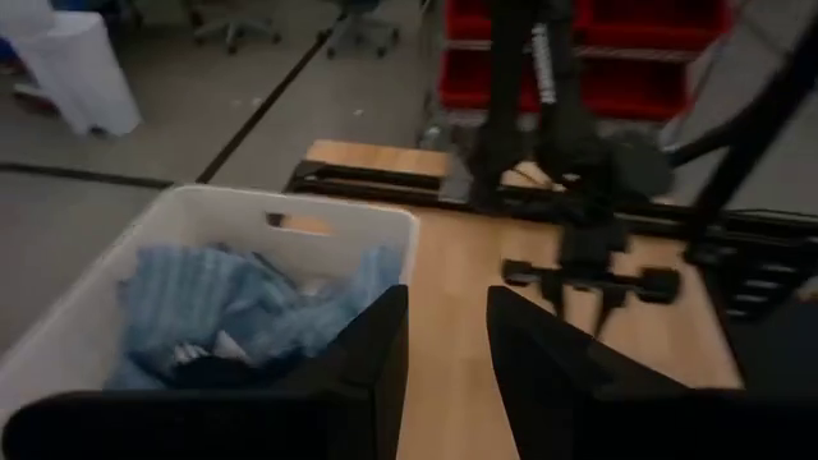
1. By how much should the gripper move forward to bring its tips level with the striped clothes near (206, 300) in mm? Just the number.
255
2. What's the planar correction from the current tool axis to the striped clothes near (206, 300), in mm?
210 to the left, 141 down
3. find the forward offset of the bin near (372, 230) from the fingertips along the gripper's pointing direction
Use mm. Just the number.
323
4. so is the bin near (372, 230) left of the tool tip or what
yes
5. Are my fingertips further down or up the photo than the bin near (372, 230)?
down
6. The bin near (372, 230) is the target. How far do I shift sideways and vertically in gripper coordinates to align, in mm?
54 to the left, 93 down
